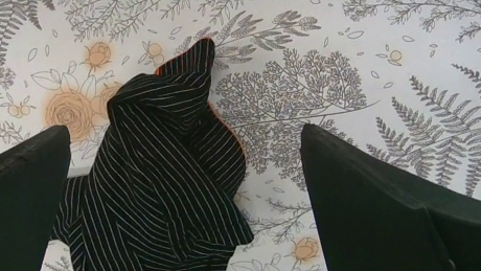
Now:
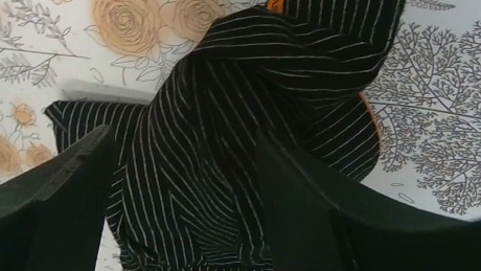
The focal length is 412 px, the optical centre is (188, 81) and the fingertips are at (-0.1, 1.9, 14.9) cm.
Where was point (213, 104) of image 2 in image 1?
[128, 131]
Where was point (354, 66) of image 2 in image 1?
[194, 85]
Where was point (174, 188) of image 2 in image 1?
[119, 219]
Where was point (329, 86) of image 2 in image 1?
[185, 99]
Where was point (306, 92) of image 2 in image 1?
[175, 106]
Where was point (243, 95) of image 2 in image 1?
[144, 123]
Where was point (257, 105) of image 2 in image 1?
[154, 127]
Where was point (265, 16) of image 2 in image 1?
[147, 75]
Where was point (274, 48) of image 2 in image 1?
[151, 86]
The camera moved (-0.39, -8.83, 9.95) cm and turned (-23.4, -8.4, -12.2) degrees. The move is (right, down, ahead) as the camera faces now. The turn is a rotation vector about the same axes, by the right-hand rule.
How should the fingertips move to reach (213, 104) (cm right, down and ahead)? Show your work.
Match in image 1: (128, 131)
Lens distortion: small
Corrected for the turn = (128, 131) rotated by (23.4, 8.4, 12.2) degrees = (197, -47)
Parallax in y = -47 - 104 = -151 px
Pixels from centre = -47 - 81 = -128 px
Depth = (focal length * move down - pixels from centre * move ahead) / parallax = (412 * (-8.83) - (-128) * 9.95) / (-151) = (-3637.96 - (-1273.6)) / (-151) = -2364.36 / (-151) = 15.7 cm
Right of the camera = (x - centre x) * depth / focal length = (213 - 188) * 15.7 / 412 = 1.0 cm
Down from the camera = (y - centre y) * depth / focal length = (104 - 81) * 15.7 / 412 = 0.9 cm
From the fingertips = (right, down, depth) - fingertips = (1.0, 0.9, 15.7) - (-0.1, 1.9, 14.9) = (1.1, -1.0, 0.8) cm
Between the fingers? maybe
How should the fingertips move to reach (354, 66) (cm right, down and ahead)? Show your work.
Match in image 1: (194, 85)
Lens distortion: small
Corrected for the turn = (194, 85) rotated by (23.4, 8.4, 12.2) degrees = (277, -84)
Parallax in y = -84 - 66 = -150 px
Pixels from centre = -84 - 81 = -165 px
Depth = (focal length * move down - pixels from centre * move ahead) / parallax = (412 * (-8.83) - (-165) * 9.95) / (-150) = (-3637.96 - (-1641.75)) / (-150) = -1996.21 / (-150) = 13.3 cm
Right of the camera = (x - centre x) * depth / focal length = (354 - 188) * 13.3 / 412 = 5.4 cm
Down from the camera = (y - centre y) * depth / focal length = (66 - 81) * 13.3 / 412 = -0.5 cm
From the fingertips = (right, down, depth) - fingertips = (5.4, -0.5, 13.3) - (-0.1, 1.9, 14.9) = (5.5, -2.4, -1.6) cm
Between the fingers? no
